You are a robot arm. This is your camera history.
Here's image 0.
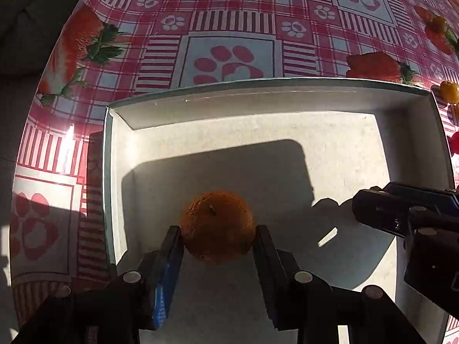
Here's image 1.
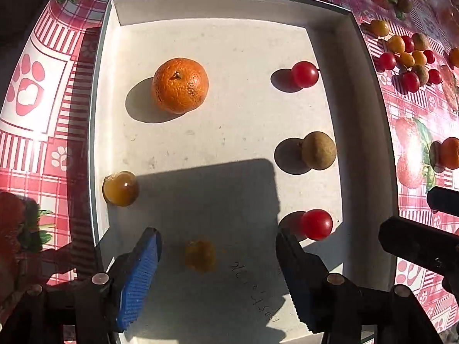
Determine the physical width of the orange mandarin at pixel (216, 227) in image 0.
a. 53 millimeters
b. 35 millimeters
b
